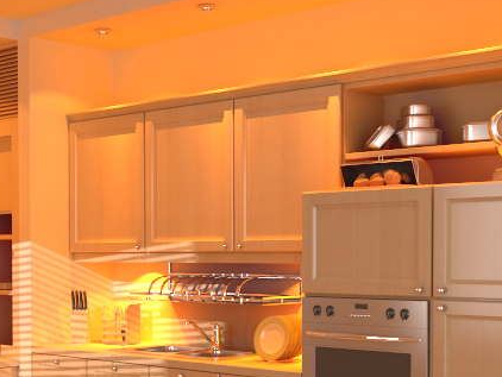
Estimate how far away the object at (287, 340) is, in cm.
477.2
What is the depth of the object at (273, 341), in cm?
475.4
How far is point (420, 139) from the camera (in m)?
4.405
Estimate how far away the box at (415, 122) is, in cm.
444.7
